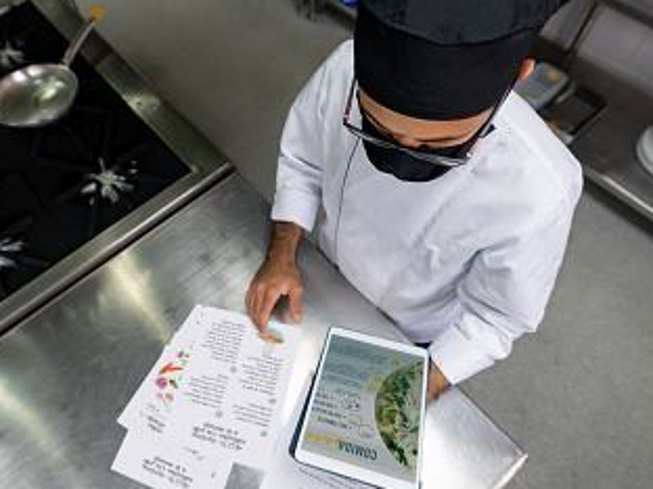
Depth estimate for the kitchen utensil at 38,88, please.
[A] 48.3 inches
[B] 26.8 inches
A
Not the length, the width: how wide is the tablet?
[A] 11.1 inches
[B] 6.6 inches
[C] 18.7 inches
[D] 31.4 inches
B
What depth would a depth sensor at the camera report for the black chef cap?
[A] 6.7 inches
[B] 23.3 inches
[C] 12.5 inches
B
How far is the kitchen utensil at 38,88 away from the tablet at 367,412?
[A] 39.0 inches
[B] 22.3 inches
A
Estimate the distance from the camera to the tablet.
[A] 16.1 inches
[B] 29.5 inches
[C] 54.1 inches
B
